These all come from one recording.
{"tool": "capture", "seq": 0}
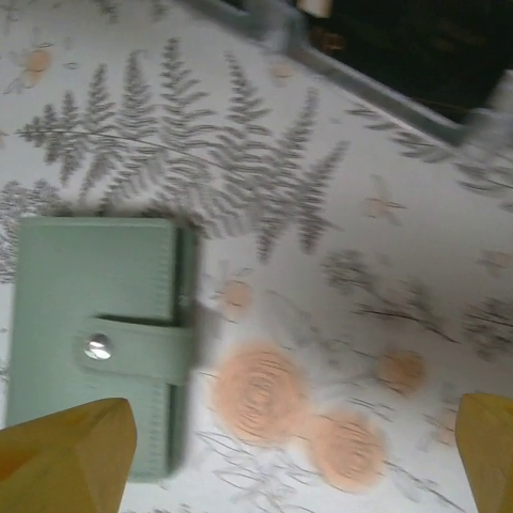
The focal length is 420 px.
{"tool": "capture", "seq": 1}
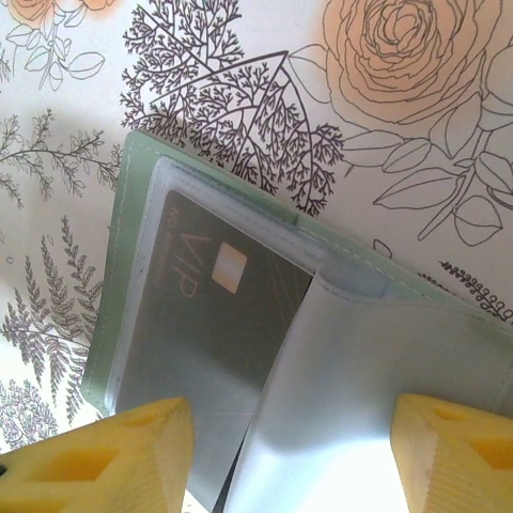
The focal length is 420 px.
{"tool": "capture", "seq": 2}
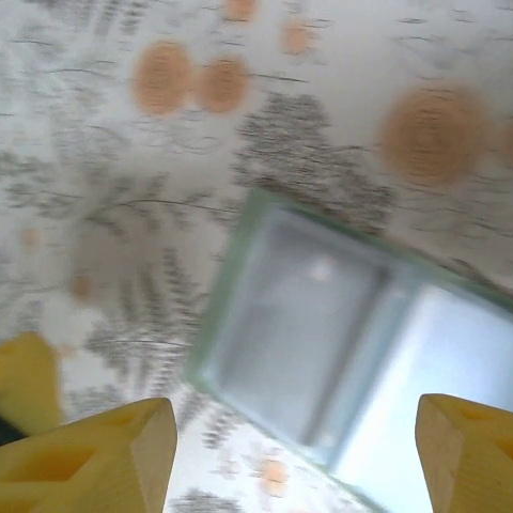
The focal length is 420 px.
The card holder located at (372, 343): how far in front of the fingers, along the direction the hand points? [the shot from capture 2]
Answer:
Approximately 2.7 inches
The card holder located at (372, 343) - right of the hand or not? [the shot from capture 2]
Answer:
Yes
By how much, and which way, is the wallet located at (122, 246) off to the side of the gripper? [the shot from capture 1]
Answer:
Left by 2.2 inches
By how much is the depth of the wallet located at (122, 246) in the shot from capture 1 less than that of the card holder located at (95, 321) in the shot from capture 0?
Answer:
1.2 inches
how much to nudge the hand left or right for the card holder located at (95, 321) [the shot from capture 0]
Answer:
Left by 3.1 inches
